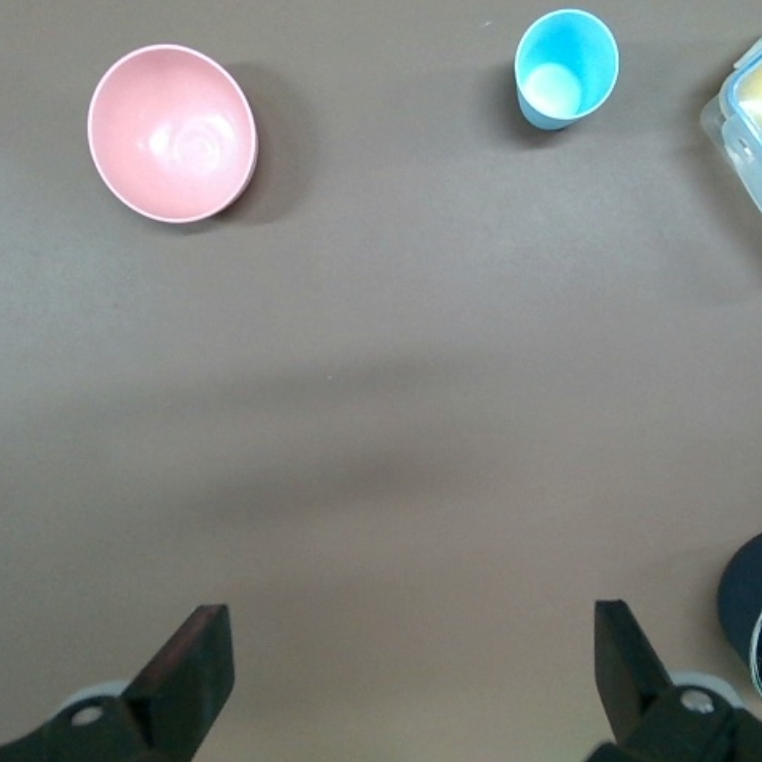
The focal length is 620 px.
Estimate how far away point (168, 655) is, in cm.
12.3
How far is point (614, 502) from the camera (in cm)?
59.2
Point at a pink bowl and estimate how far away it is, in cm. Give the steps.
Pixel: (171, 120)
Edges: (172, 45), (172, 222)
Apparent span = 222 - 45 = 177 px
Real span ≈ 13.5 cm
Depth = focal length * real span / apparent span = 620 * 13.5 / 177 = 47.3 cm
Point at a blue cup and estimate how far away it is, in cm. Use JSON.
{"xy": [568, 54], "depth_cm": 49.9}
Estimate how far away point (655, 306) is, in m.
0.557
